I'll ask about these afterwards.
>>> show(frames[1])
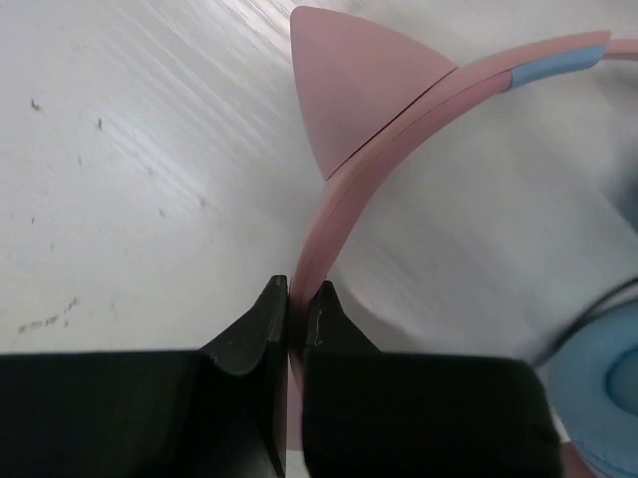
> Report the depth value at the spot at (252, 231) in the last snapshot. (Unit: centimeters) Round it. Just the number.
17
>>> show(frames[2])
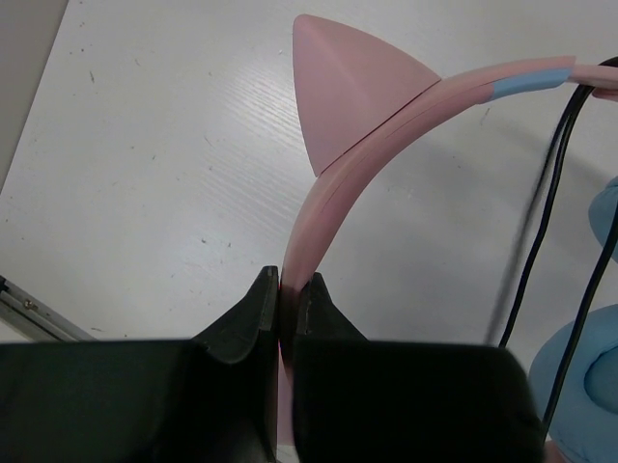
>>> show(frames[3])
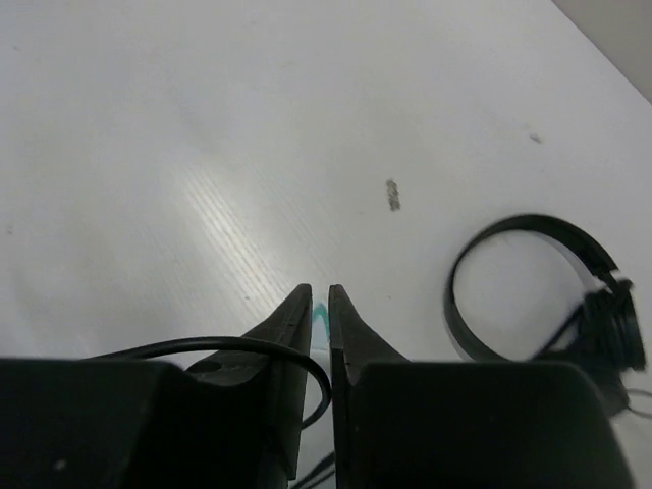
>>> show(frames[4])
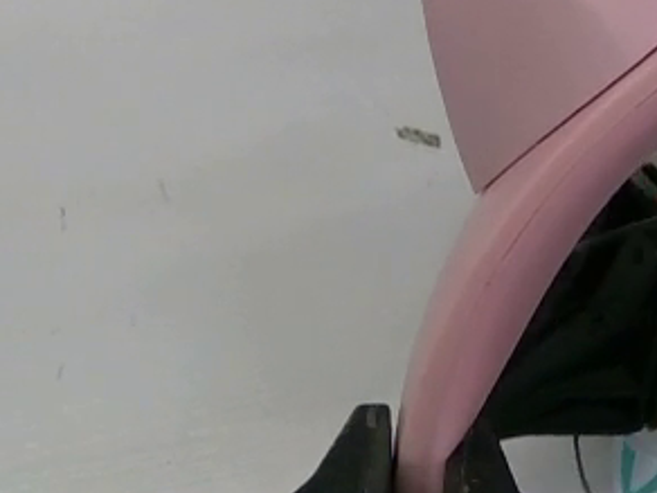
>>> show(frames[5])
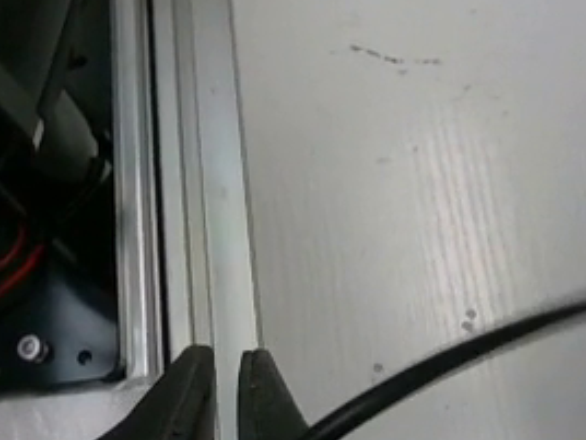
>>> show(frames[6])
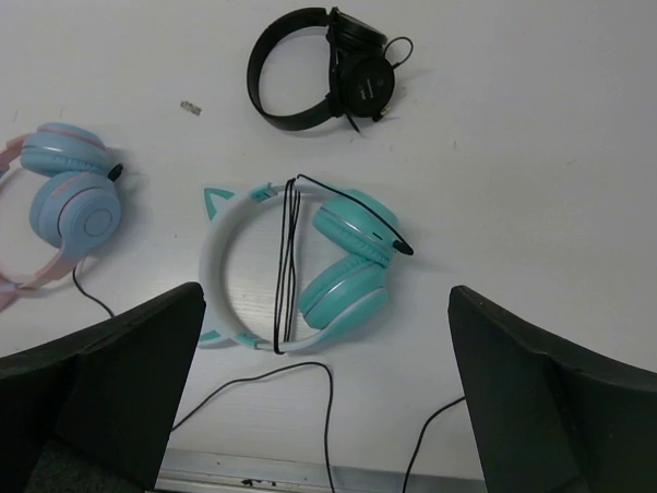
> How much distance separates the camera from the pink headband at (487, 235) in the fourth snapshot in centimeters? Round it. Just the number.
11
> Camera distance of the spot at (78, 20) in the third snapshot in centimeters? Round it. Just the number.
39
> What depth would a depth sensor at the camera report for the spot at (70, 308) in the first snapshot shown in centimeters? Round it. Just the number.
19
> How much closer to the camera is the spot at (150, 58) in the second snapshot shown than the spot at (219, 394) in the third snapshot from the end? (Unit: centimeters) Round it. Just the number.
21
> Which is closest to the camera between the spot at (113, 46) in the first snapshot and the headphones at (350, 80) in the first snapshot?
headphones at (350, 80) in the first snapshot
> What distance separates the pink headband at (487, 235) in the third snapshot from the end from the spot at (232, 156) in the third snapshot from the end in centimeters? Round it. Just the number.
51
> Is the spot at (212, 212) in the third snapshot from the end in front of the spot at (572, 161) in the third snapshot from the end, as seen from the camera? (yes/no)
no
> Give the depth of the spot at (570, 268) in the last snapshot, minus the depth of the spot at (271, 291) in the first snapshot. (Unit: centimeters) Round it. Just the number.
31
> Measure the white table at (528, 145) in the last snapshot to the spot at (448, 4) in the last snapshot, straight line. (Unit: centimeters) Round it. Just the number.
21
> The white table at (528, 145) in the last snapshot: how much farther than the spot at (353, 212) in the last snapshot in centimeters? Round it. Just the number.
7
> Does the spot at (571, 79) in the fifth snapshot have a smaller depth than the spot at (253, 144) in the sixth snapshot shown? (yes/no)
yes
